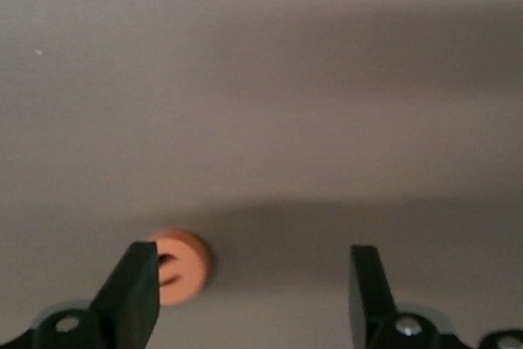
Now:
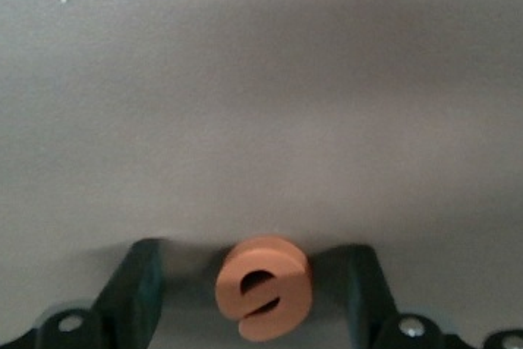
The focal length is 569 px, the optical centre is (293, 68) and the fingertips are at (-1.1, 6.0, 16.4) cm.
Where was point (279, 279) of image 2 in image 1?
[181, 261]
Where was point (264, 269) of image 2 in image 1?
[170, 253]
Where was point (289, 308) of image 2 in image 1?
[186, 283]
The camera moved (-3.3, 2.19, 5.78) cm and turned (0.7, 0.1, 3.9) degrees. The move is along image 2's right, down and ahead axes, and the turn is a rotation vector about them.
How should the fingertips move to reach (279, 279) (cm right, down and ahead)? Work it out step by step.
In image 1: (181, 261)
Lens distortion: small
Corrected for the turn = (181, 261) rotated by (-0.7, -0.1, -3.9) degrees = (193, 276)
Parallax in x = 193 − 279 = -86 px
Pixels from centre = 193 − 293 = -100 px
Depth = (focal length × move right − pixels from centre × move ahead) ÷ parallax = (569 × (-3.3) − (-100) × 5.78) ÷ (-86) = (-1877.7 − (-578)) ÷ (-86) = -1299.7 ÷ (-86) = 15.1 cm
Right of the camera = (x − centre x) × depth ÷ focal length = (279 − 293) × 15.1 ÷ 569 = -0.4 cm
Down from the camera = (y − centre y) × depth ÷ focal length = (279 − 68) × 15.1 ÷ 569 = 5.6 cm
From the fingertips = (right, down, depth) − fingertips = (-0.4, 5.6, 15.1) − (-1.1, 6.0, 16.4) = (0.7, -0.4, -1.3) cm
Between the fingers? yes
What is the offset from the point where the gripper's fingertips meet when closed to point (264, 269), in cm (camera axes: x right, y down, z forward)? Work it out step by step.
In image 1: (170, 253)
Lens distortion: small
Corrected for the turn = (170, 253) rotated by (-0.7, -0.1, -3.9) degrees = (182, 269)
Parallax in x = 182 − 264 = -82 px
Pixels from centre = 182 − 293 = -111 px
Depth = (focal length × move right − pixels from centre × move ahead) ÷ parallax = (569 × (-3.3) − (-111) × 5.78) ÷ (-82) = (-1877.7 − (-641.58)) ÷ (-82) = -1236.12 ÷ (-82) = 15.1 cm
Right of the camera = (x − centre x) × depth ÷ focal length = (264 − 293) × 15.1 ÷ 569 = -0.8 cm
Down from the camera = (y − centre y) × depth ÷ focal length = (269 − 68) × 15.1 ÷ 569 = 5.3 cm
From the fingertips = (right, down, depth) − fingertips = (-0.8, 5.3, 15.1) − (-1.1, 6.0, 16.4) = (0.3, -0.7, -1.3) cm
Between the fingers? yes
